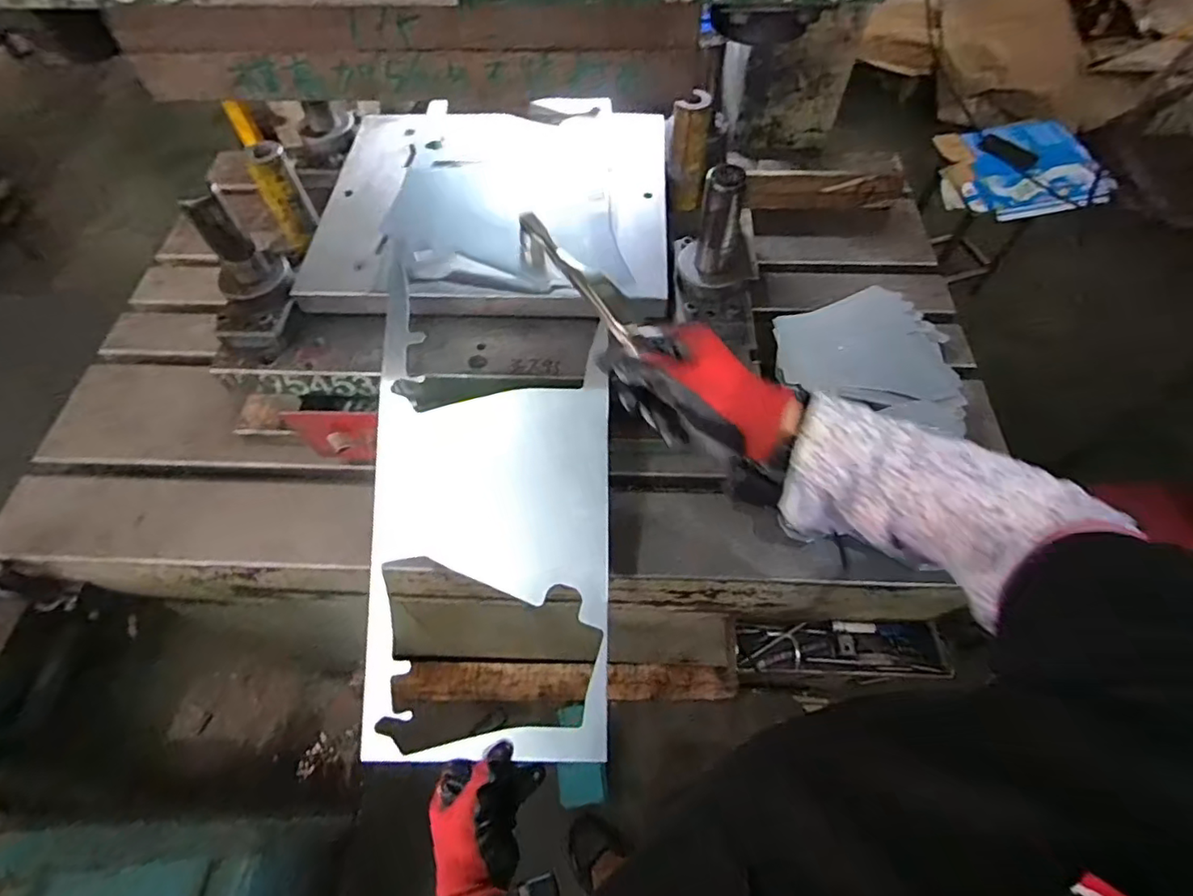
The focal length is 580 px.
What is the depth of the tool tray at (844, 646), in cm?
87.3
